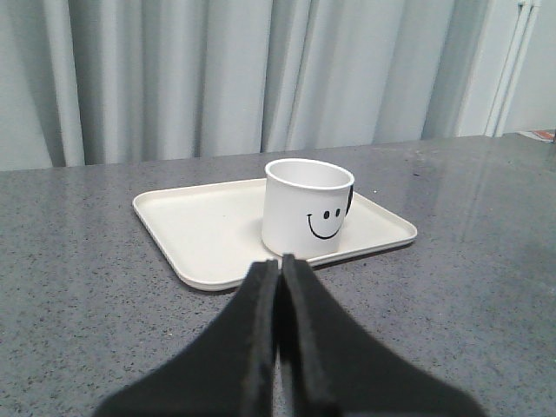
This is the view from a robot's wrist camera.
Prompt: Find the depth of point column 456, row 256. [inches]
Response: 19.7 inches.

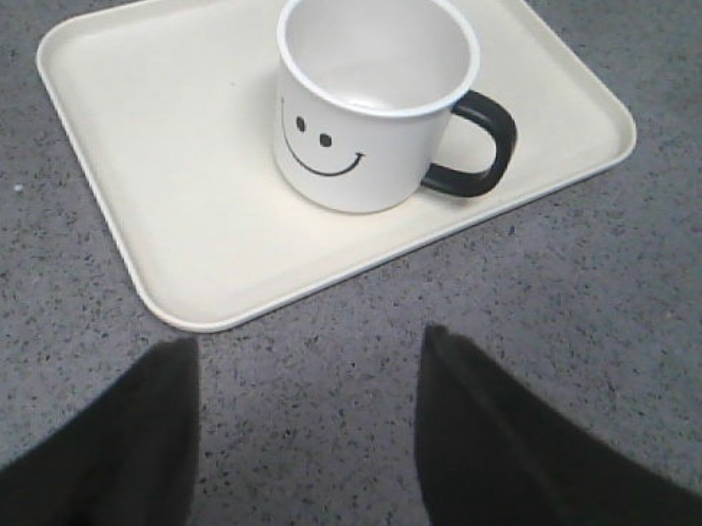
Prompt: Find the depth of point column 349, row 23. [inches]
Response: 13.9 inches.

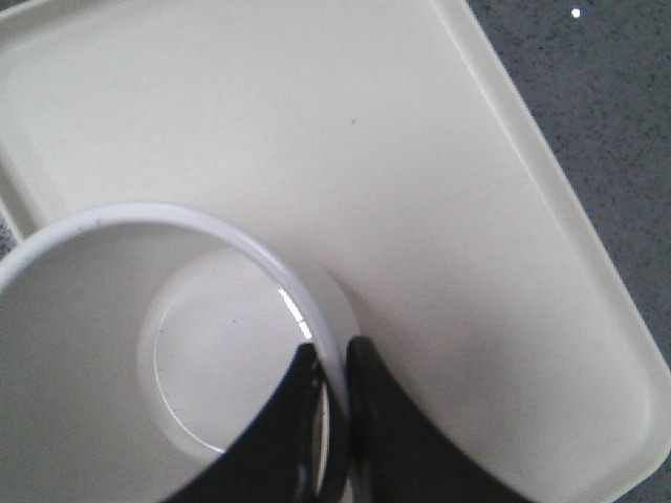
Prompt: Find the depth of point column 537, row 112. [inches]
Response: 10.1 inches.

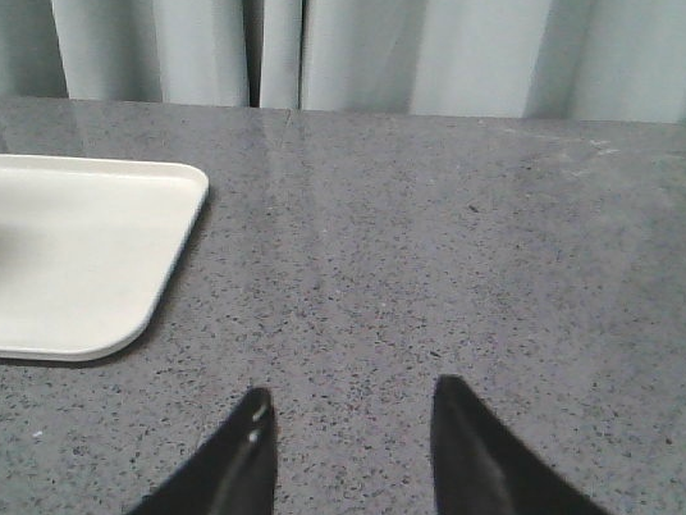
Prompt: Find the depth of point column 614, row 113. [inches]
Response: 26.2 inches.

